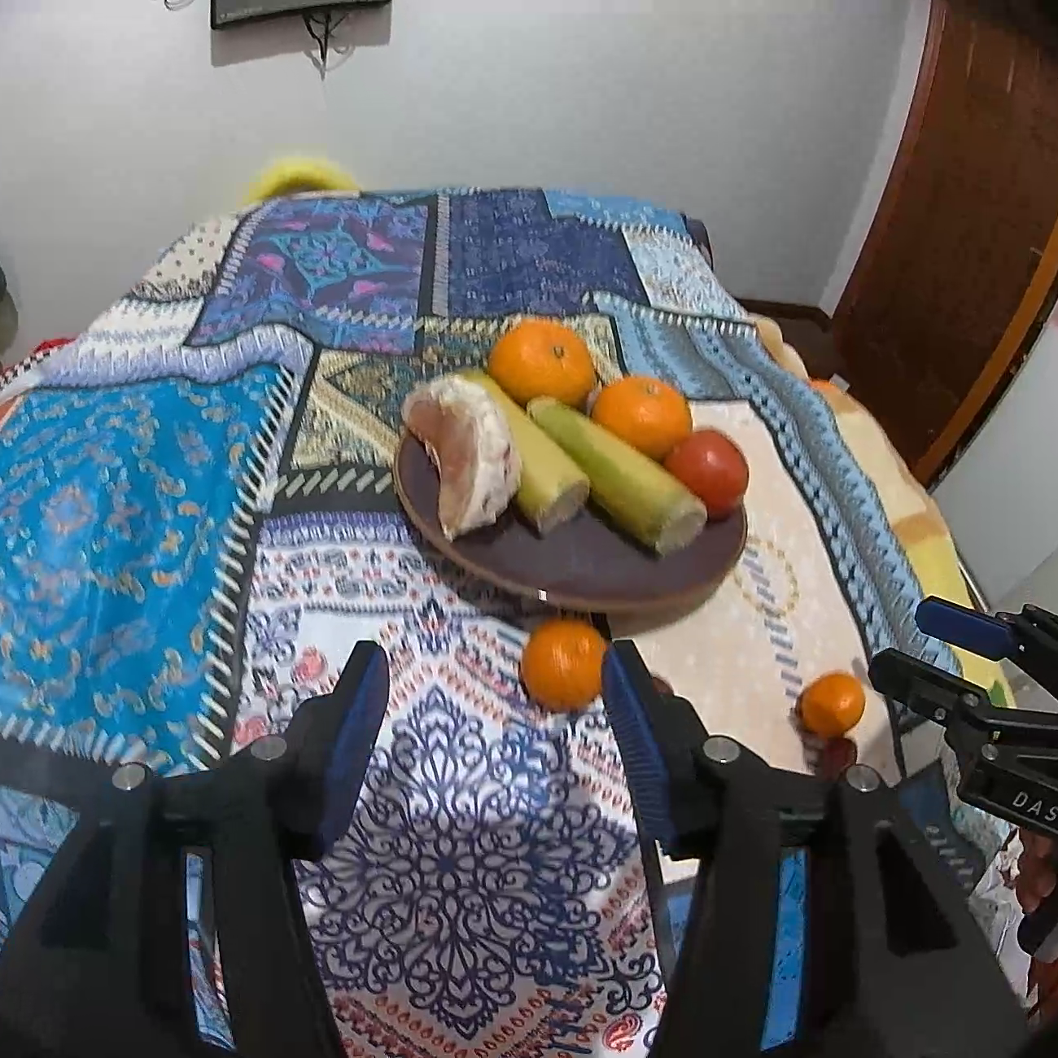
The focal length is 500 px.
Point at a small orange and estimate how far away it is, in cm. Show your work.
Position in the image: (561, 659)
Opposite edges: (556, 711), (567, 618)
Span in the image = √((567 - 556)² + (711 - 618)²) = 94 px
Physical span ≈ 3.8 cm
Distance = focal length · physical span / span in the image = 500 · 3.8 / 94 = 20.2 cm
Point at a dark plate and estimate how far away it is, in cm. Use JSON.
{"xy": [584, 563], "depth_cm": 23.3}
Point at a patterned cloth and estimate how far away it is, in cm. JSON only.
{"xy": [177, 534], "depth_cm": 22.9}
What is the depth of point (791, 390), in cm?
36.4
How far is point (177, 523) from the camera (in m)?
0.233
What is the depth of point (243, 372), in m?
0.294
